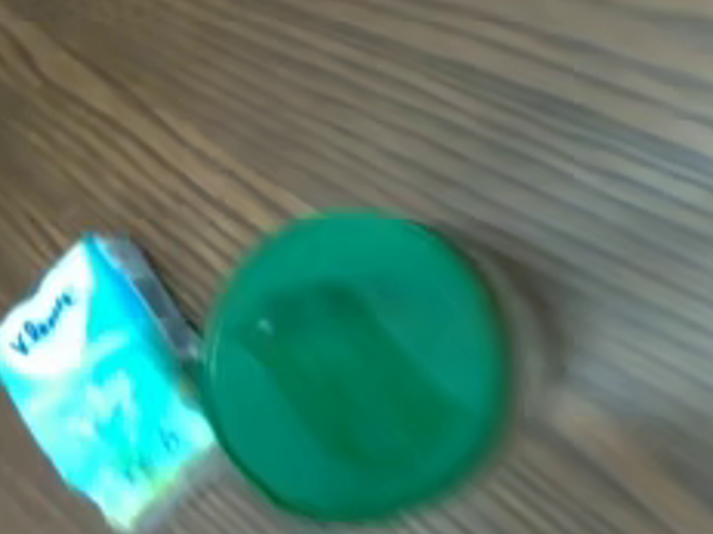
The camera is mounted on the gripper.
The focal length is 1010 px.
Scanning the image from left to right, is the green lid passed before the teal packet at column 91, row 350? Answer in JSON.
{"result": "no"}
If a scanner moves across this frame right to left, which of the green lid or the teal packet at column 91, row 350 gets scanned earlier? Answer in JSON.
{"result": "the green lid"}
